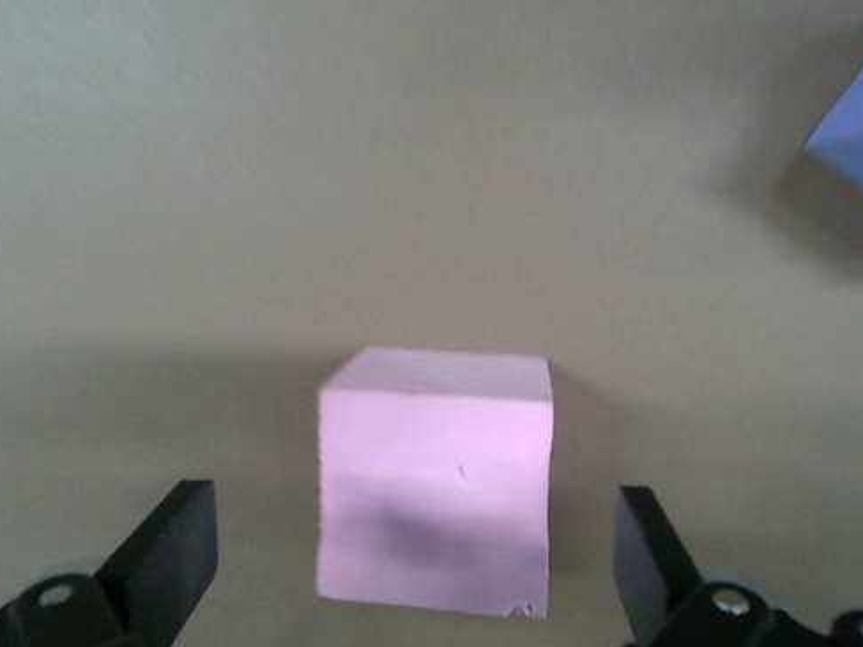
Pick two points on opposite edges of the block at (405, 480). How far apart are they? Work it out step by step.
True span ≈ 6.1 cm
Opposite edges: (320, 478), (546, 485)
Span in pixels = √((546 − 320)² + (485 − 478)²) = 226 px
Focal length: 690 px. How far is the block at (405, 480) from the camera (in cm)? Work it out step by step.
Distance = focal length × true span ÷ span in pixels = 690 × 6.1 ÷ 226 = 18.6 cm
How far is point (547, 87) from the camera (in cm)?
23.5
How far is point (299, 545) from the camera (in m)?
0.251
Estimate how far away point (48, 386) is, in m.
0.254
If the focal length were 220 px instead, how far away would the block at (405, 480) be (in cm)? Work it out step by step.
Distance = focal length × true span ÷ span in pixels = 220 × 6.1 ÷ 226 = 5.9 cm
